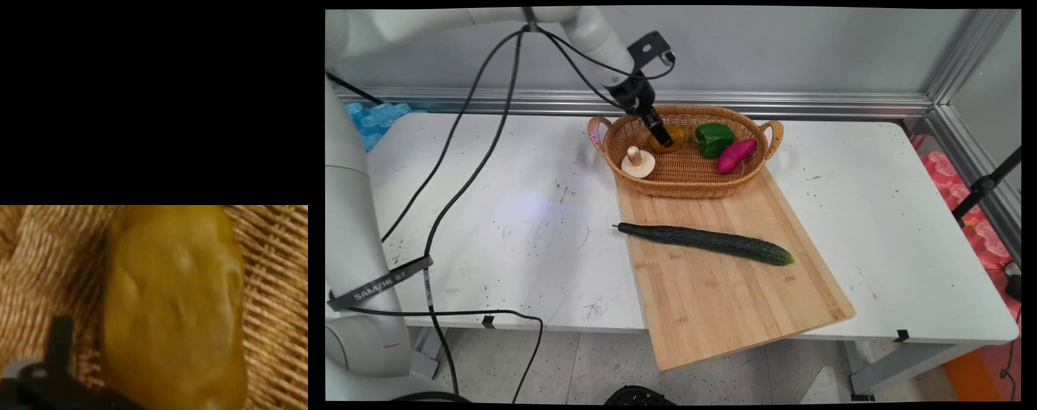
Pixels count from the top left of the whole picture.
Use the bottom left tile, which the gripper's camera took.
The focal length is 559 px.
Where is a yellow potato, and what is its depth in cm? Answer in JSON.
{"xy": [175, 306], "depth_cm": 20.3}
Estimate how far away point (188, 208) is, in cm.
21.3
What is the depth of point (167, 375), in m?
0.200
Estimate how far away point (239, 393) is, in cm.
20.2
